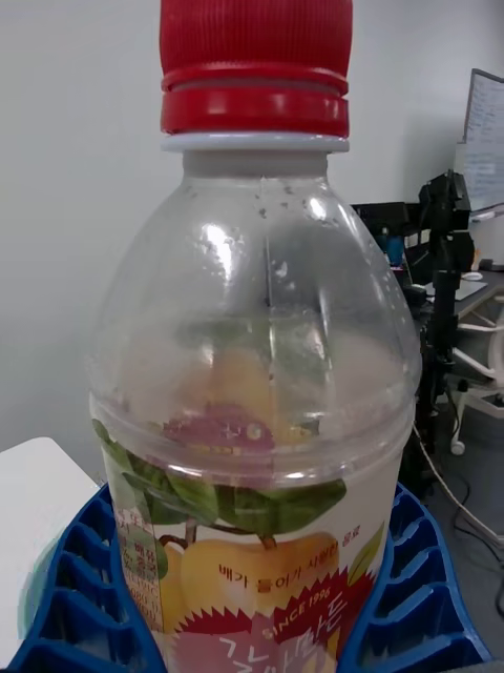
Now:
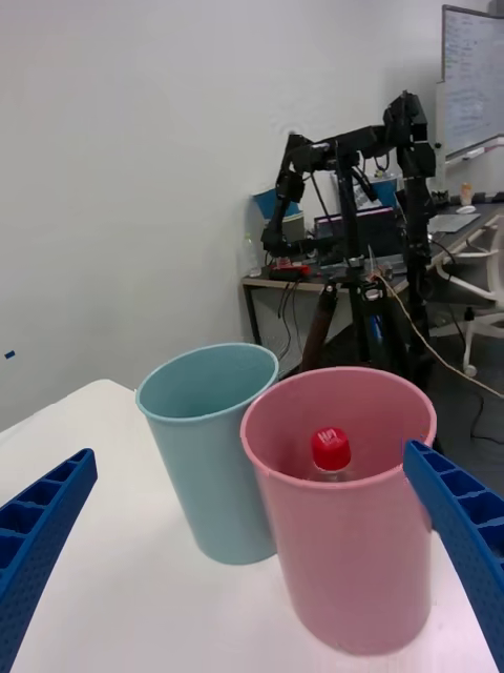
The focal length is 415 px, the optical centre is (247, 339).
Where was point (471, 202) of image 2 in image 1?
[478, 268]
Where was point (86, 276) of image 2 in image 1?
[57, 298]
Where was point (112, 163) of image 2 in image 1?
[106, 179]
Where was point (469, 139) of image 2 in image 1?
[481, 202]
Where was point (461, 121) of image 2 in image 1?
[476, 183]
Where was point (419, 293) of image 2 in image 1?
[432, 404]
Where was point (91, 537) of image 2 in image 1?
out of view
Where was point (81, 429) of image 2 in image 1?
out of view
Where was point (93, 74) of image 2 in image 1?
[99, 81]
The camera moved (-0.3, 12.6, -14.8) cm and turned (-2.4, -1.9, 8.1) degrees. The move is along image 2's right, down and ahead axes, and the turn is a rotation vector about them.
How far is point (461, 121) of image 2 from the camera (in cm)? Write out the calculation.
Same point in image 1: (476, 183)
Lens distortion: small
Corrected for the turn = (476, 183) rotated by (2.4, 1.9, -8.1) degrees = (472, 127)
Disparity in x = 472 - 461 = 11 px
Pixels from centre = 472 - 247 = 225 px
Depth = (focal length × move right - pixels from centre × move ahead) / disparity = (415 × (-0.3) - 225 × (-14.8)) / 11 = (-124.5 - (-3330)) / 11 = 3205.5 / 11 = 291.4 cm
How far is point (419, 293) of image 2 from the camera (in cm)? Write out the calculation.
Same point in image 1: (432, 404)
Lens distortion: small
Corrected for the turn = (432, 404) rotated by (2.4, 1.9, -8.1) degrees = (454, 359)
Disparity in y = 359 - 293 = 66 px
Pixels from centre = 359 - 339 = 20 px
Depth = (focal length × move down - pixels from centre × move ahead) / disparity = (415 × 12.6 - 20 × (-14.8)) / 66 = (5229 - (-296)) / 66 = 5525 / 66 = 83.7 cm
